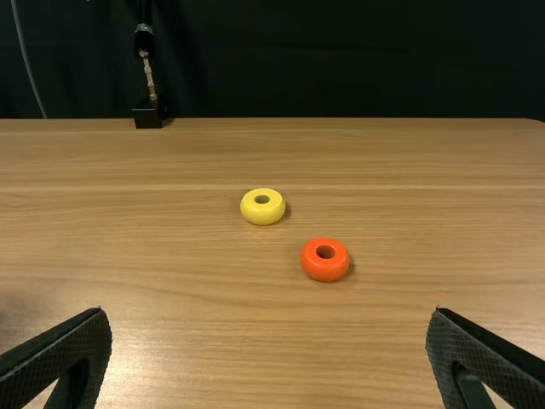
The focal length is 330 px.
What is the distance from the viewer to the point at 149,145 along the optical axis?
519 millimetres

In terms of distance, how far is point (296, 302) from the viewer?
275 millimetres

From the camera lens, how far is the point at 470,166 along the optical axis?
452mm

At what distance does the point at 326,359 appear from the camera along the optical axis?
0.235 metres

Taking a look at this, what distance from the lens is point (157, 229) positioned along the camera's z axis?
0.354 meters

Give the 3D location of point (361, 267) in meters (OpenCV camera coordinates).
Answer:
(0.087, 0.057, 0.306)

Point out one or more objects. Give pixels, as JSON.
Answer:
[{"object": "small yellow plastic ring", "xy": [262, 208]}, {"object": "small orange-red plastic ring", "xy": [324, 261]}]

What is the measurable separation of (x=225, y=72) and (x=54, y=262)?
0.503m

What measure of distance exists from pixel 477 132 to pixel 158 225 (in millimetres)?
522

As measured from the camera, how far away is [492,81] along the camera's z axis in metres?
0.643

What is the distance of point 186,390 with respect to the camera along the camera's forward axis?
0.219 metres

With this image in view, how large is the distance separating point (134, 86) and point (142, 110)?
0.175 metres

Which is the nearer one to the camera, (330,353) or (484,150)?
(330,353)

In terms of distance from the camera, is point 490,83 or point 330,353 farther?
point 490,83

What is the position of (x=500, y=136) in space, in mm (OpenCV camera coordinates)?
(378, -112, 530)

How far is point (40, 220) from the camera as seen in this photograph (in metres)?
0.370

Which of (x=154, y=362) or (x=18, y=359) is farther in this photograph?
(x=154, y=362)

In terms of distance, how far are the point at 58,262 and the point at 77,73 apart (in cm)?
54.0
